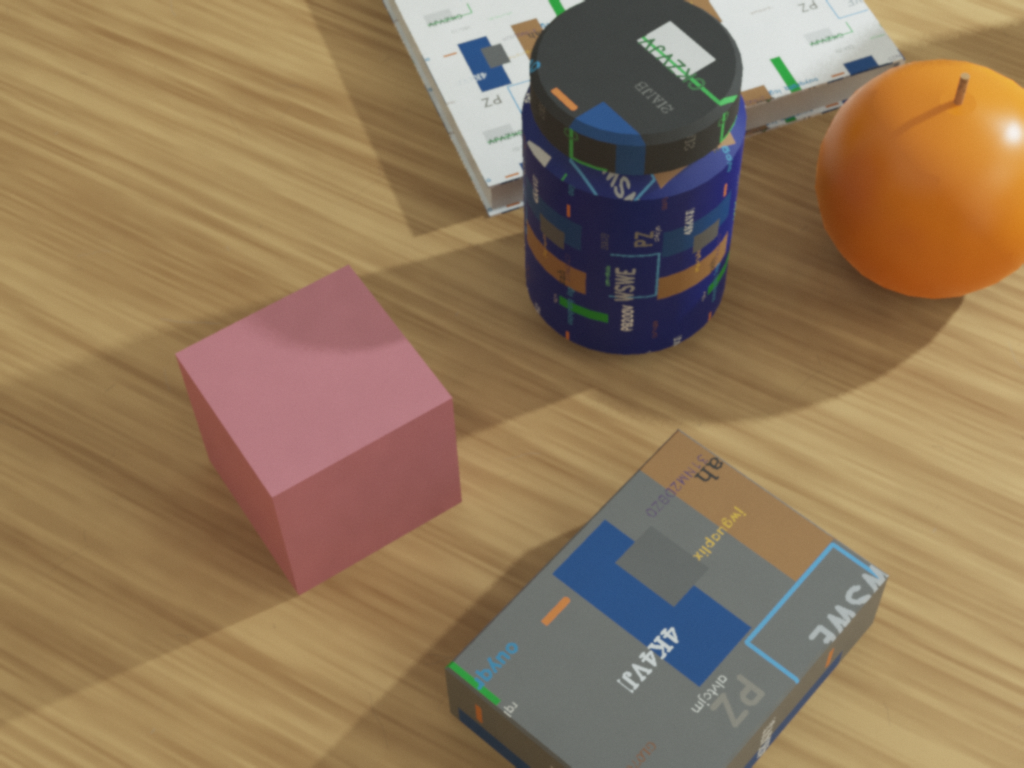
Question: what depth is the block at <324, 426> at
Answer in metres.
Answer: 0.429 m.

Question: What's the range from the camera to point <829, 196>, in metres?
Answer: 0.488 m.

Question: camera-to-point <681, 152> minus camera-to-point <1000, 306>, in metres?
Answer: -0.079 m.

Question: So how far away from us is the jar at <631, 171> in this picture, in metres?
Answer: 0.434 m.

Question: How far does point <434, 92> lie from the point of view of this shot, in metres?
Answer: 0.563 m.

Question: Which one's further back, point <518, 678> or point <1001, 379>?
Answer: Point <1001, 379>.

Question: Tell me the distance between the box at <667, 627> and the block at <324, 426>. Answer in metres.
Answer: 0.099 m.

